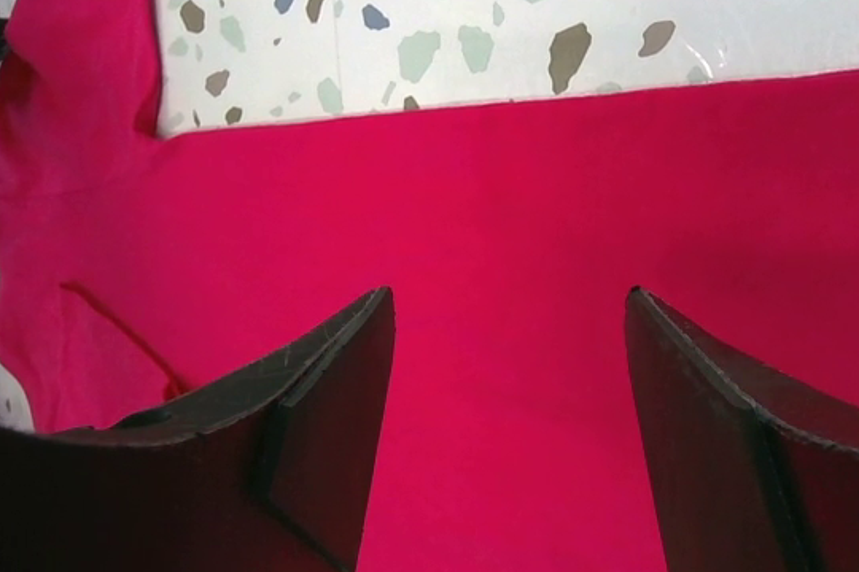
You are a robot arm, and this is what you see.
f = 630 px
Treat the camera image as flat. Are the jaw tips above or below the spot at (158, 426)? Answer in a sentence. In the camera image, the jaw tips are above the spot at (158, 426).
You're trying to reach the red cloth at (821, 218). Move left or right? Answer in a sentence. With the gripper as reference, the red cloth at (821, 218) sits to the right.
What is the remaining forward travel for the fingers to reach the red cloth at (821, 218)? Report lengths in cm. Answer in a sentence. For the fingertips to be even with the red cloth at (821, 218), the arm must advance 4.0 centimetres.
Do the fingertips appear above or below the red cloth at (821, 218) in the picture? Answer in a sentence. In the picture, the fingertips are below the red cloth at (821, 218).
